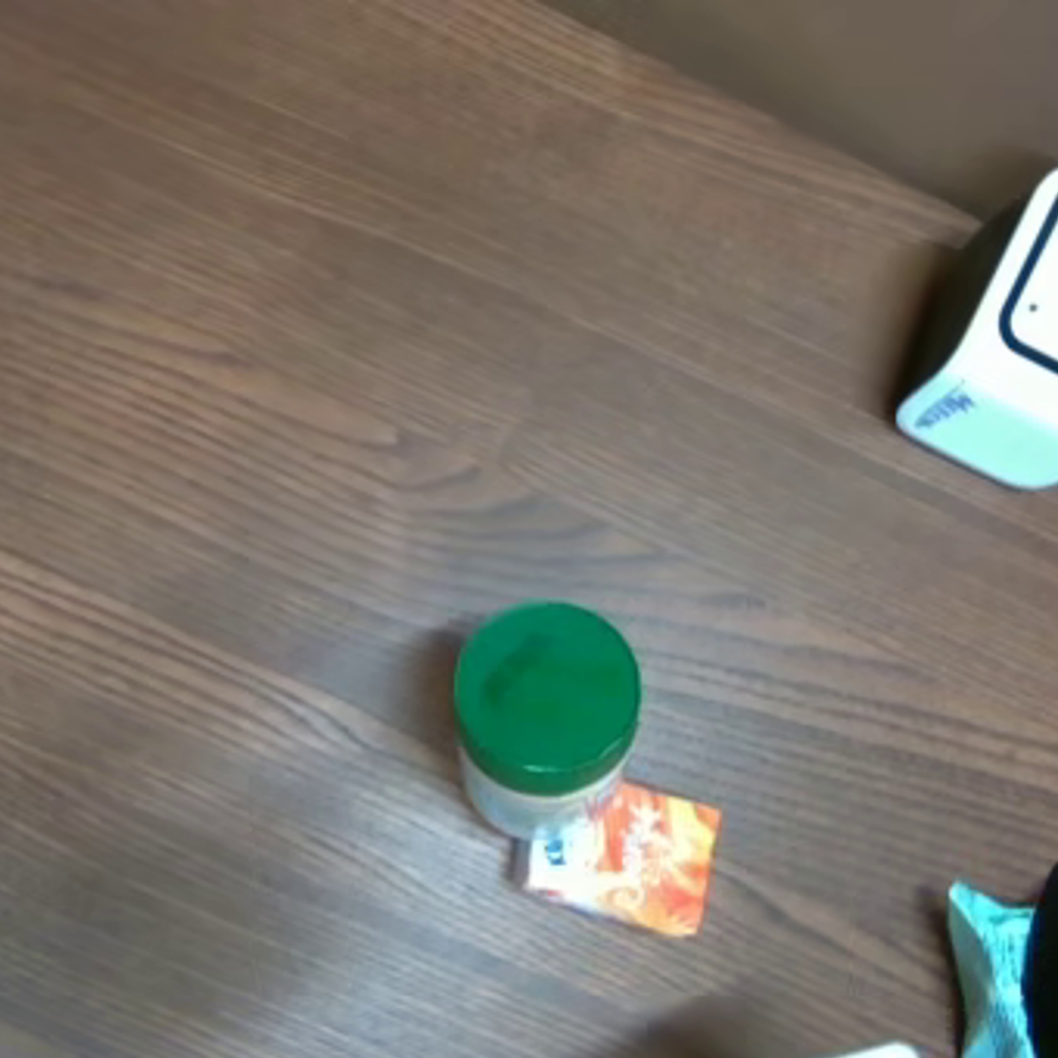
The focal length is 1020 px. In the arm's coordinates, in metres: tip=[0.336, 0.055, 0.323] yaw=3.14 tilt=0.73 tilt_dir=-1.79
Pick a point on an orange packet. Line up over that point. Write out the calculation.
Orange packet: pixel (623, 866)
Spot straight below the gripper: (287, 846)
Error right in the picture ≈ 0.132 m
Error up in the picture ≈ -0.006 m
Picture right, in the arm's axes = (cos(yaw), sin(yaw)) = (cos(3.14), sin(3.14)) = (-1.000, 0.002)
Picture up, in the arm's axes = (-sin(yaw), cos(yaw)) = (-0.002, -1.000)
Move = error right * picture right + error up * picture up = 0.132 * (-1.000, 0.002) + (-0.006) * (-0.002, -1.000) = (-0.132, 0.006) m
Goal = tip + move = (0.336, 0.055) + (-0.132, 0.006) = (0.204, 0.061) m
Length of the move = sqrt((-0.132)^2 + 0.006^2) = 0.132 m
Lined up before the move (within 0.02 m)? 0.132 >= 0.02, so no
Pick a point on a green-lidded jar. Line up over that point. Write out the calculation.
Green-lidded jar: pixel (549, 673)
Spot straight below the gripper: (287, 846)
Error right in the picture ≈ 0.084 m
Error up in the picture ≈ 0.061 m
Picture right, in the arm's axes = (cos(yaw), sin(yaw)) = (cos(3.14), sin(3.14)) = (-1.000, 0.002)
Picture up, in the arm's axes = (-sin(yaw), cos(yaw)) = (-0.002, -1.000)
Move = error right * picture right + error up * picture up = 0.084 * (-1.000, 0.002) + 0.061 * (-0.002, -1.000) = (-0.084, -0.061) m
Goal = tip + move = (0.336, 0.055) + (-0.084, -0.061) = (0.252, -0.006) m
Length of the move = sqrt((-0.084)^2 + (-0.061)^2) = 0.104 m
Lined up before the move (within 0.02 m)? 0.104 >= 0.02, so no
